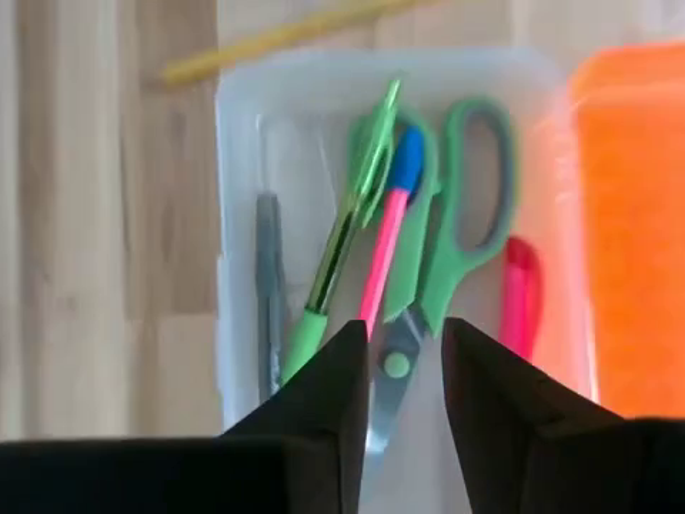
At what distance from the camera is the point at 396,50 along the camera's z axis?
0.681ft

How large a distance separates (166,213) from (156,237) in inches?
0.44

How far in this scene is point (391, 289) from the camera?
187mm

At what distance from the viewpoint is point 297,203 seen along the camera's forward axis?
198 mm

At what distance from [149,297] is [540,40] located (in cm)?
21.0

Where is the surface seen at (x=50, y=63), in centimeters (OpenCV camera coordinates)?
(-12.8, -8.5, 20.5)

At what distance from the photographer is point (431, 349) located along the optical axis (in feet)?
0.638

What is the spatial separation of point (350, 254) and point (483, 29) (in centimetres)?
12.2

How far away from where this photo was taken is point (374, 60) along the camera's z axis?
0.566 ft

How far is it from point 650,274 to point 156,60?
0.236m

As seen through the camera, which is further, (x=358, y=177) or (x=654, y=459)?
(x=358, y=177)

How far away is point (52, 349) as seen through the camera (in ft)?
0.646

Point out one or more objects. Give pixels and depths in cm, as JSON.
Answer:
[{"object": "box", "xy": [236, 214], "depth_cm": 20.1}, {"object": "green pen", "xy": [343, 234], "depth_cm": 18.6}]

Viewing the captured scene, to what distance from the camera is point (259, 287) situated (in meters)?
0.191

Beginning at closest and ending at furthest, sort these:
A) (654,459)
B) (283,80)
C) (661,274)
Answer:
(654,459), (283,80), (661,274)

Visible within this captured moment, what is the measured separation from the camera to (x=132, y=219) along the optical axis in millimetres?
201

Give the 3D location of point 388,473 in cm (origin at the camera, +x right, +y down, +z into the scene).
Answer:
(2.0, 9.1, 19.2)

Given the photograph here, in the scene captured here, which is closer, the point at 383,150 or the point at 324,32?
the point at 383,150
